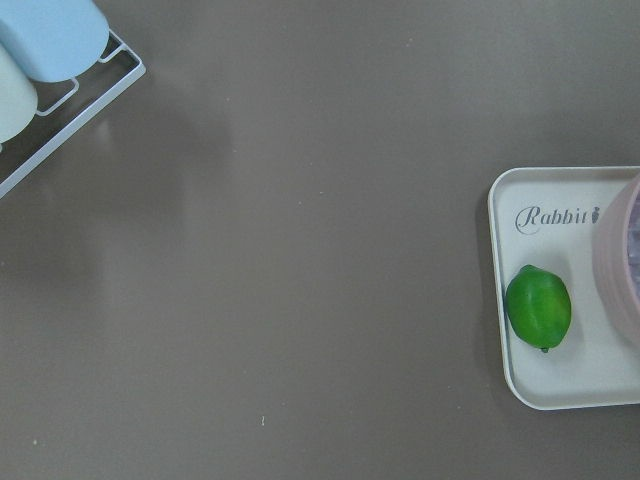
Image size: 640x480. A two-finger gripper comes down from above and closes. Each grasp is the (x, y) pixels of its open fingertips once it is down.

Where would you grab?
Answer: [[502, 266], [559, 349]]

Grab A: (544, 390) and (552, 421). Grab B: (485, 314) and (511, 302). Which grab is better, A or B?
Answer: A

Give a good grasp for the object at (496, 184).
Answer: [[473, 260], [510, 242]]

